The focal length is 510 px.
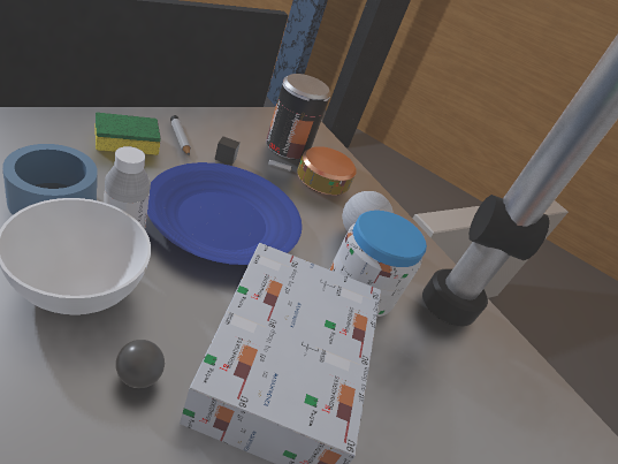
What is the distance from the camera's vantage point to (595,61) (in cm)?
250.5

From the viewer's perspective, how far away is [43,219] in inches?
19.49

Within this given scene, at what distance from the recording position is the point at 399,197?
276.7 cm

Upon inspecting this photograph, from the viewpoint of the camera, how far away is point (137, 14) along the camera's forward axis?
874 millimetres

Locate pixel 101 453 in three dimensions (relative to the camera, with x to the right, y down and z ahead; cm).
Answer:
(-16.6, 17.8, 37.8)

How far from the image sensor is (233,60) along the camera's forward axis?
3.376 feet

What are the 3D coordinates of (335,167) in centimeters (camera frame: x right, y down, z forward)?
(3.7, -9.3, 77.2)

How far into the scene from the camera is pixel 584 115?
496 millimetres

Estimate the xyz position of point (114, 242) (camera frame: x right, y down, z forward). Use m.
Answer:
(-0.209, 0.011, 0.526)

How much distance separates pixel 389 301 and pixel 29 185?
414mm

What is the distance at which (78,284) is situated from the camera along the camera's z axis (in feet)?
1.618

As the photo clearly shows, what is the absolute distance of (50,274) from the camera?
49.1cm

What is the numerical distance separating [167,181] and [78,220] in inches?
6.05

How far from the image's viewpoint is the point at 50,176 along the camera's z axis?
0.597 metres
